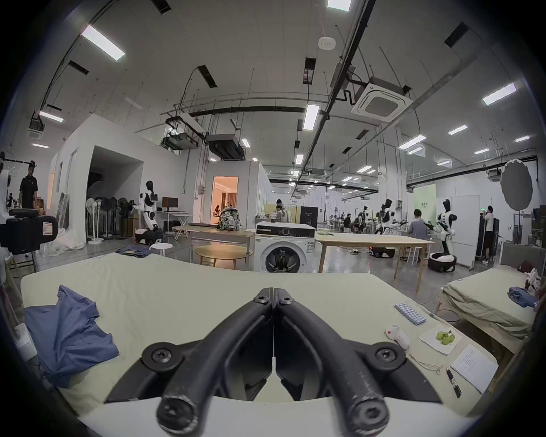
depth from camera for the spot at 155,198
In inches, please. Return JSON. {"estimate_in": 131.1}
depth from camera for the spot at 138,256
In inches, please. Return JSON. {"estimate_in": 36.1}
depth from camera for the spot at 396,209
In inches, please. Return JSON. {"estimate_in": 206.3}
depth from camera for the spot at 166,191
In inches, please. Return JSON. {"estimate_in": 202.5}
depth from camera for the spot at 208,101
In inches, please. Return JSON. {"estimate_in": 193.7}
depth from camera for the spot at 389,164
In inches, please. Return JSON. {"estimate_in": 212.9}
